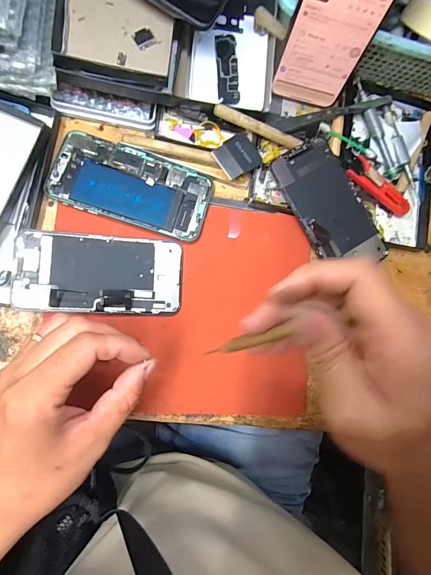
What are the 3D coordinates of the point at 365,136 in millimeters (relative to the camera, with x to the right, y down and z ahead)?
(170, -171, 372)

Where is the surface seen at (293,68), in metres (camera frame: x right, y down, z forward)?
(0.078, -0.220, 0.330)

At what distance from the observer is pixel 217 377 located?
1.051ft

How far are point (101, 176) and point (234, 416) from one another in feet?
0.872

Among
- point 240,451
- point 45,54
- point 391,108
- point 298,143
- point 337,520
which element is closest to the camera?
point 45,54

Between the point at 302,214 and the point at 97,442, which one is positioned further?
the point at 302,214

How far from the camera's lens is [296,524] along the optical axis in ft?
1.042

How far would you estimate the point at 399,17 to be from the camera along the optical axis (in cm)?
33.2

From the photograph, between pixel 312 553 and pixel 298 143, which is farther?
pixel 298 143

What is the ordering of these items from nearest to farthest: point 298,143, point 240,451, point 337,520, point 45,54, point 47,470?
point 47,470 < point 45,54 < point 298,143 < point 240,451 < point 337,520

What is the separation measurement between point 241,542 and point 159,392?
5.62 inches

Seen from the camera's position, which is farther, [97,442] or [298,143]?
[298,143]

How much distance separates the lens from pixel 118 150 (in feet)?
1.062

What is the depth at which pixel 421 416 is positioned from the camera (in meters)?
0.150

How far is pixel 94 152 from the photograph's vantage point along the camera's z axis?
1.050 ft

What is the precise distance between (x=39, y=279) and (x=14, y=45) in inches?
7.21

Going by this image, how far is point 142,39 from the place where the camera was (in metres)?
0.292

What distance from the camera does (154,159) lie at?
329 millimetres

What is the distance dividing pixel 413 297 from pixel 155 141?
32.2cm

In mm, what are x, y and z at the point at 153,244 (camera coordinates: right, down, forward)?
(-60, -42, 316)

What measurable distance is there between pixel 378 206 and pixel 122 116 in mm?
287

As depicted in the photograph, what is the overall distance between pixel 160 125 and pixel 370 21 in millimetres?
207

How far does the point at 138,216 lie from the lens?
31.7 centimetres
